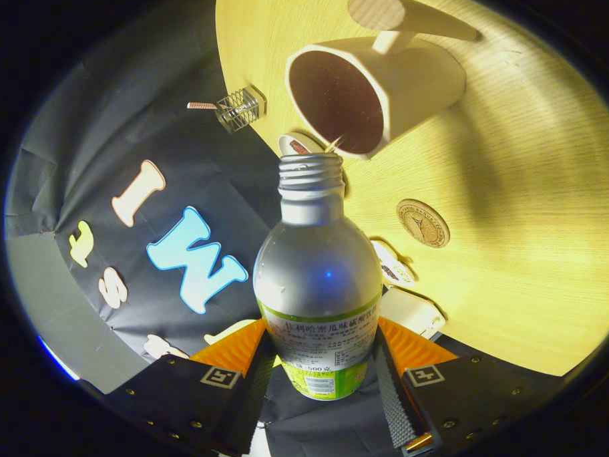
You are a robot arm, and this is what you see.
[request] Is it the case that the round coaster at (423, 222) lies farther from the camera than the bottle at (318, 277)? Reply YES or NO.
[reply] YES
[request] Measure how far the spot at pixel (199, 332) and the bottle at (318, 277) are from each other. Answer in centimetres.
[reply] About 87.3 cm, straight-line.
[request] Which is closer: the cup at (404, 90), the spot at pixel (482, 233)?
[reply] The cup at (404, 90) sits closer.
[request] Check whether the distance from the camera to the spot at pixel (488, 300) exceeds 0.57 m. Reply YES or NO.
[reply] NO
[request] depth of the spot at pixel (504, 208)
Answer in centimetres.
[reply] Roughly 15.9 cm.
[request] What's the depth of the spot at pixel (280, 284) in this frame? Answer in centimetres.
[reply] Approximately 8.6 cm.
